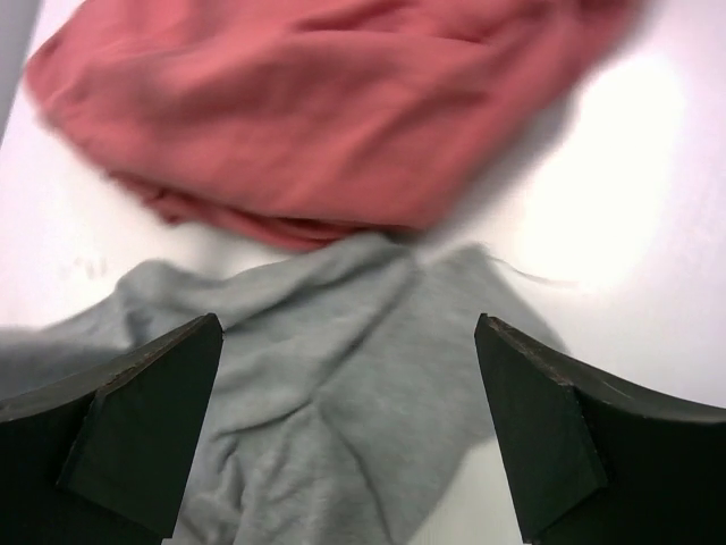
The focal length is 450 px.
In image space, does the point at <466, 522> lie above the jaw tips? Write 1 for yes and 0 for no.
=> 0
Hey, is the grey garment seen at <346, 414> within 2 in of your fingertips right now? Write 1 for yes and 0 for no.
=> 0
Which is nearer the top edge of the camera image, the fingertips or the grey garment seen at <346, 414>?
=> the fingertips
